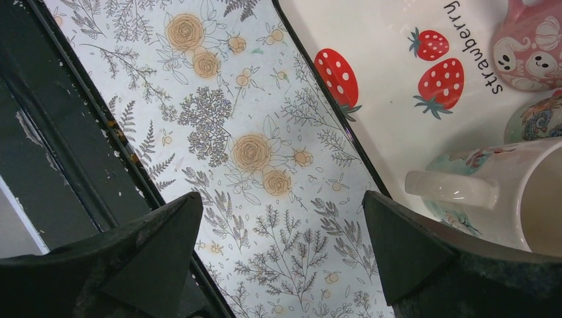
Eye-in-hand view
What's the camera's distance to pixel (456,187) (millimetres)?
Estimated at 185 millimetres.

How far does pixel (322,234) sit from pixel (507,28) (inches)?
It's about 10.7 inches.

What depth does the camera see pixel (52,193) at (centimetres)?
Depth: 30.6 centimetres.

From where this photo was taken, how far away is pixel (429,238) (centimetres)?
The camera is 8.4 centimetres from pixel (429,238).

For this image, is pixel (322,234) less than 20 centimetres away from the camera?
no

